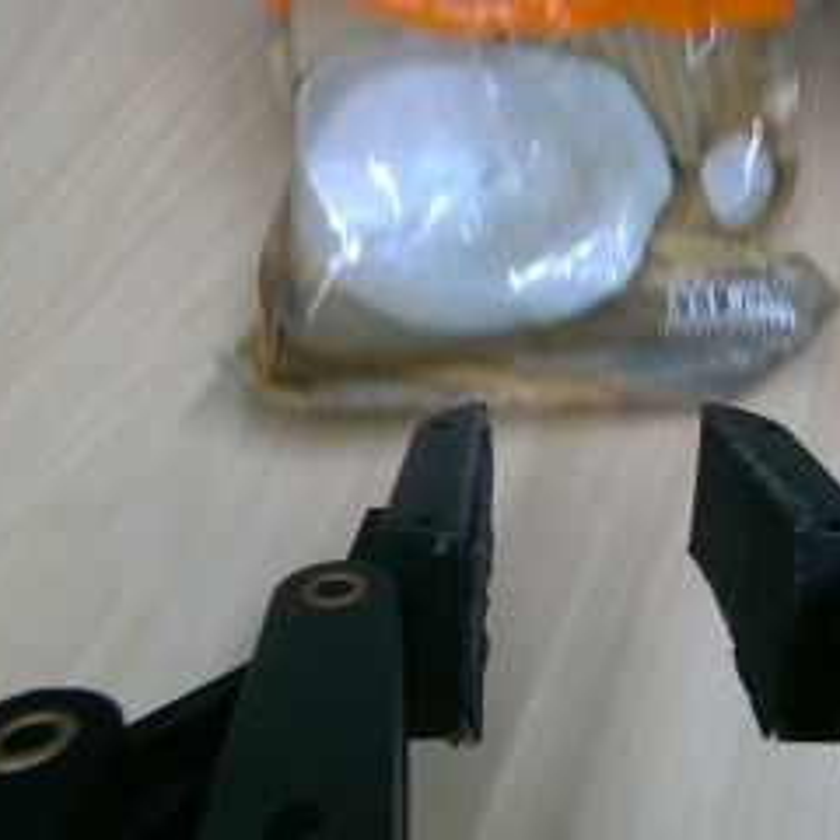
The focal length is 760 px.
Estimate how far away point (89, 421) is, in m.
0.168
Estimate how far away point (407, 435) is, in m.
0.174
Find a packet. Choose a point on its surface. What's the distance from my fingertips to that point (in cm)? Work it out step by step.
Where the fingertips would meet: pixel (597, 463), depth ≈ 11.2 cm
Packet: pixel (519, 257), depth ≈ 16.8 cm
Forward = object depth − fingertip depth = 16.8 − 11.2 = 5.6 cm
Right of the fingertips ≈ -1.2 cm
Down from the fingertips ≈ -4.2 cm
Straight-line distance = √(forward² + right² + down²) = √(5.6² + (-1.2)² + (-4.2)²) = 7.1 cm
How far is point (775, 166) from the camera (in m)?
0.201
